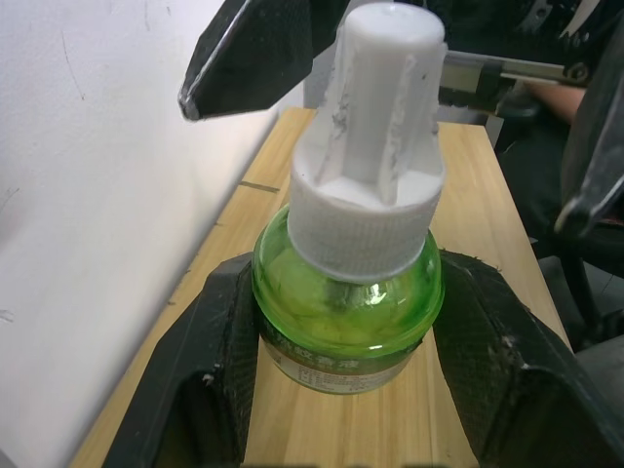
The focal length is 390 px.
Need depth of the spot at (279, 440) from the camera. (Unit: m) A rough figure will do. Leave out the unit.

0.20

Find the distance between the spot at (223, 402) and the camera. (Unit: m) A rough figure will do. Leave out the unit.

0.06

Not the pixel distance, the real one: how far is the spot at (60, 45) from the spot at (487, 89), in m? A rough figure will do. Leave out the unit.

0.19

